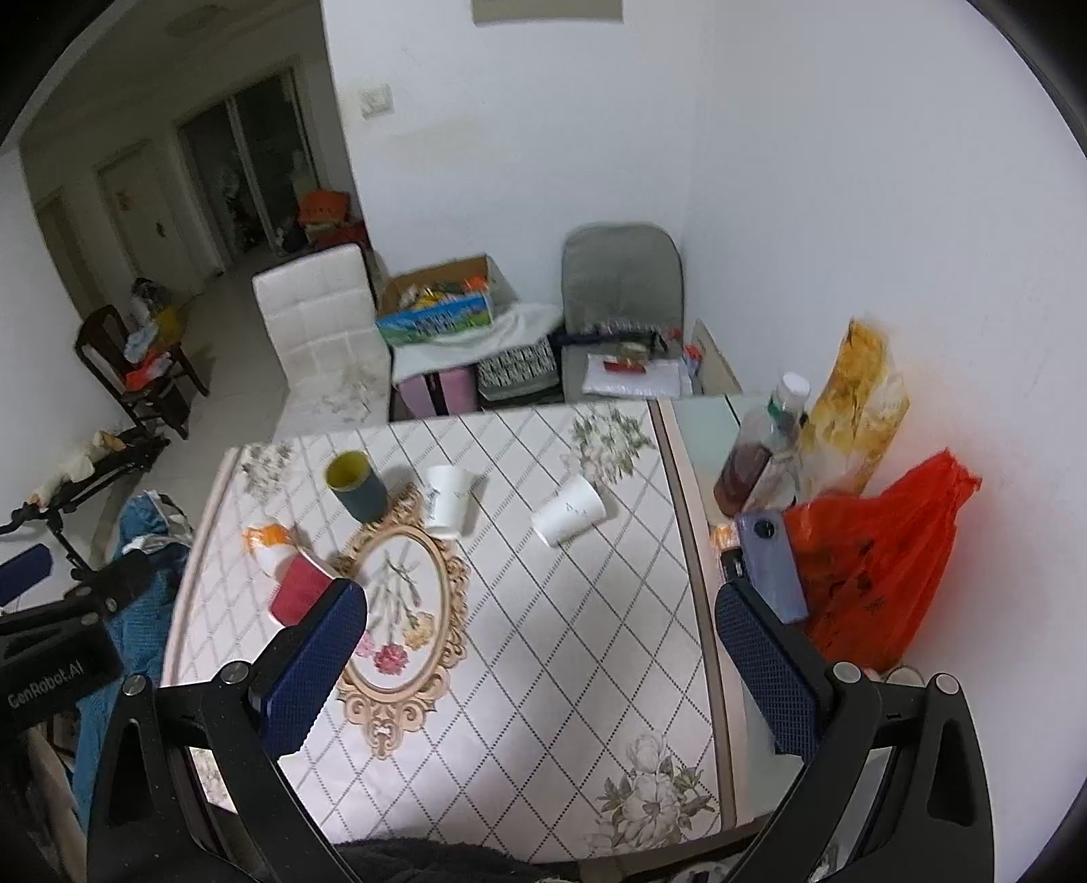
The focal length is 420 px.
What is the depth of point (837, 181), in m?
0.441
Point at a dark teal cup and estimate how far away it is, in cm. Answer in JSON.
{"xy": [352, 479], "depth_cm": 59.1}
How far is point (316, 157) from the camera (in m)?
2.775
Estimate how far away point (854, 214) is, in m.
0.429
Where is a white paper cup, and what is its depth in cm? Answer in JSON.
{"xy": [575, 507], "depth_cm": 56.8}
